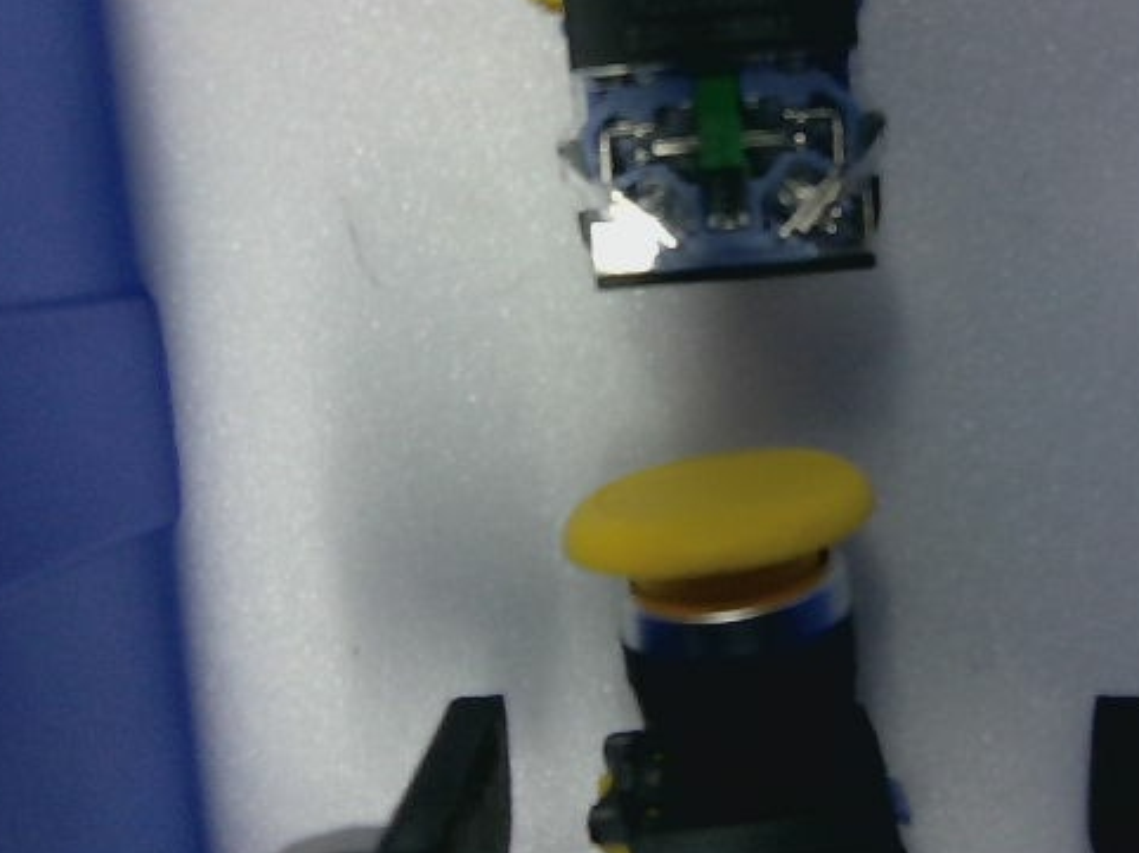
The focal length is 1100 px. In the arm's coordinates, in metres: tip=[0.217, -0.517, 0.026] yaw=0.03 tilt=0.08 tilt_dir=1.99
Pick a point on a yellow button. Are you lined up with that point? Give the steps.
Yellow button: at (707, 516)
Spot straight below the gripper: (812, 730)
Offset right in the image ≈ -0.013 m
Offset up in the image ≈ 0.036 m
Image right, in the arm's axes = (cos(yaw), sin(yaw)) = (cos(0.03), sin(0.03)) = (1.000, 0.030)
Image up, in the arm's axes = (-sin(yaw), cos(yaw)) = (-0.030, 1.000)
Move = offset right × image right + offset up × image up = -0.013 × (1.000, 0.030) + 0.036 × (-0.030, 1.000) = (-0.014, 0.036) m
New position = tip + move = (0.217, -0.517) + (-0.014, 0.036) = (0.203, -0.481) m
Length of the move = √((-0.014)² + 0.036²) = 0.039 m
Lined up (within 0.02 m)? 0.039 ≥ 0.02, so no
